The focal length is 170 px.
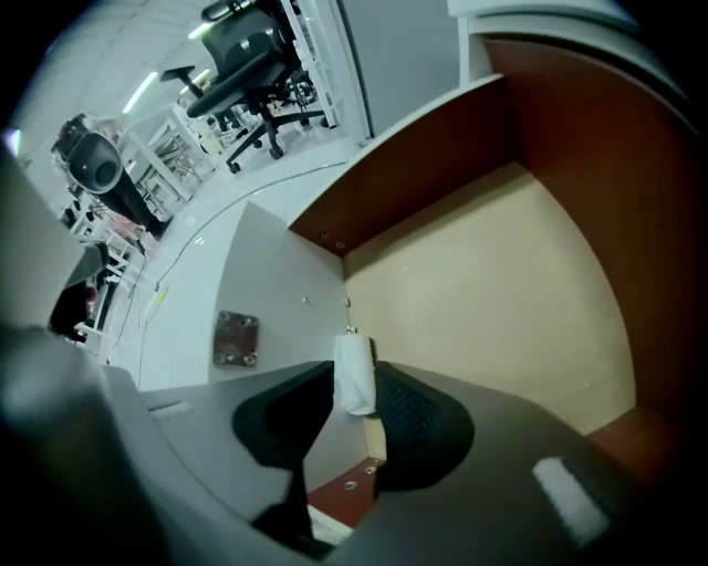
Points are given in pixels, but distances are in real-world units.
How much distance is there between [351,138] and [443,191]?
0.628m

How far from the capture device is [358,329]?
0.204 m

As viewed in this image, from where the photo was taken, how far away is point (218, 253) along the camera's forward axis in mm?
422

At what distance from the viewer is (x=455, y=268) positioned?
0.492ft

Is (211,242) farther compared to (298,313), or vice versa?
(211,242)

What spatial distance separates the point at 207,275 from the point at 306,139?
2.591 feet

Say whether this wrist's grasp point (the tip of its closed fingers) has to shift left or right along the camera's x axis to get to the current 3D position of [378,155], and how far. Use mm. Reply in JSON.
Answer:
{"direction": "right", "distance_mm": 28}

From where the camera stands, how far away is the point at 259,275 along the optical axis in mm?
152

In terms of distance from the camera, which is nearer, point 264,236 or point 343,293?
point 264,236

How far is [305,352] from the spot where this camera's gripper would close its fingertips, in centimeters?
6.8

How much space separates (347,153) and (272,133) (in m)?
0.477

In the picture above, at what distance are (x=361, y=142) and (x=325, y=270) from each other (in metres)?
0.454

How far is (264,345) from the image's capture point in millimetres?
131

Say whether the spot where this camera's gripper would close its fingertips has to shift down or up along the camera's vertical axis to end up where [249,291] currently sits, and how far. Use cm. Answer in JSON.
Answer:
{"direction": "up", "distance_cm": 4.3}

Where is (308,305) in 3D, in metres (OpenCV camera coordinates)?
(-0.053, 0.028, 0.180)

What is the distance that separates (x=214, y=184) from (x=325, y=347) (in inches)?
54.74

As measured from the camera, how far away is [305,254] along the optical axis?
0.670 feet

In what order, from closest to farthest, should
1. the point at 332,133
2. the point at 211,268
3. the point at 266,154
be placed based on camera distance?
the point at 211,268
the point at 332,133
the point at 266,154

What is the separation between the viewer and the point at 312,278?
19.9cm

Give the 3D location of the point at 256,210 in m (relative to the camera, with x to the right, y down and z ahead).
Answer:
(-0.119, -0.084, 0.174)

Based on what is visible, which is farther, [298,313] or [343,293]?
[343,293]

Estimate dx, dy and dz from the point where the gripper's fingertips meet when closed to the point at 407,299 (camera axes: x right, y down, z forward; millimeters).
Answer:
(62, -33, 68)

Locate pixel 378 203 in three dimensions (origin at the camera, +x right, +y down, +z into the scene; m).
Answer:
(0.026, -0.086, 0.177)

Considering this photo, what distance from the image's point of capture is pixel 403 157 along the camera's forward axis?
13.1 centimetres

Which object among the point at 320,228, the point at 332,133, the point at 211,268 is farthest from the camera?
the point at 332,133

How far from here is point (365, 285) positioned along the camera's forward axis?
21.2 cm

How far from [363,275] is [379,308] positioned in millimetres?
50
